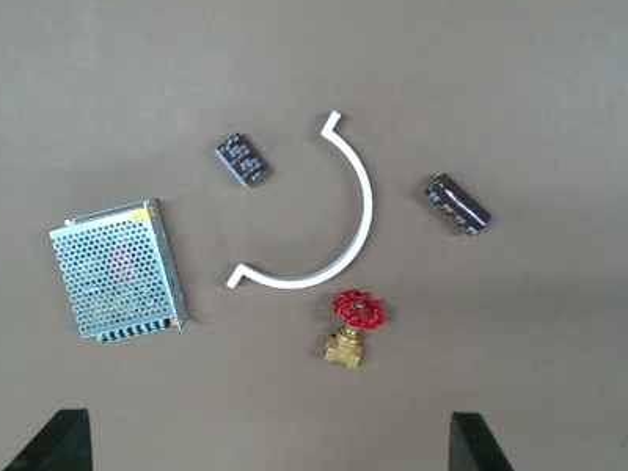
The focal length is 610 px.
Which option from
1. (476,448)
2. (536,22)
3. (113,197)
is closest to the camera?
(476,448)

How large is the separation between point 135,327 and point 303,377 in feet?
0.58

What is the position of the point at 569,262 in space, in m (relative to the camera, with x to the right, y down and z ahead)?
(0.255, 0.027, 0.609)

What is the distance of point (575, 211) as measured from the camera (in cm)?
60.0

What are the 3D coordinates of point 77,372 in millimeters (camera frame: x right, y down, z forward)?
(-250, 145, 643)

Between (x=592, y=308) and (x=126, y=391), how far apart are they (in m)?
0.49

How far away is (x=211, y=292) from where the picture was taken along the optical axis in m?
0.62

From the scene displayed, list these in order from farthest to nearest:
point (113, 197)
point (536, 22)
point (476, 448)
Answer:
point (113, 197)
point (536, 22)
point (476, 448)

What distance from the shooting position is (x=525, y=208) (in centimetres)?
60.1

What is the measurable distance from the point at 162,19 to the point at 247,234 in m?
0.23

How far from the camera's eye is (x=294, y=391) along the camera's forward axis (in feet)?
2.10

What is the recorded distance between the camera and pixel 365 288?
618 millimetres

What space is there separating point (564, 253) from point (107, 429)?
509mm

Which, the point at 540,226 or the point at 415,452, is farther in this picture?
the point at 415,452

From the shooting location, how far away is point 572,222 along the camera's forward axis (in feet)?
1.98

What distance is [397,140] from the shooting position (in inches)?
23.38

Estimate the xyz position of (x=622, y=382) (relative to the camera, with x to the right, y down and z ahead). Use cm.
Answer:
(31.6, 15.0, 62.7)

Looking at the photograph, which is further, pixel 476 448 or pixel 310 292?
pixel 310 292

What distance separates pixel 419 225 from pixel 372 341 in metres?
0.13

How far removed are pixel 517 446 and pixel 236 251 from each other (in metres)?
0.36

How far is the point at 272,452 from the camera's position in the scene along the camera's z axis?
0.65 metres

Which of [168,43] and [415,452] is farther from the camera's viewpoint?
[415,452]

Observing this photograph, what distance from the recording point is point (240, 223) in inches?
24.08
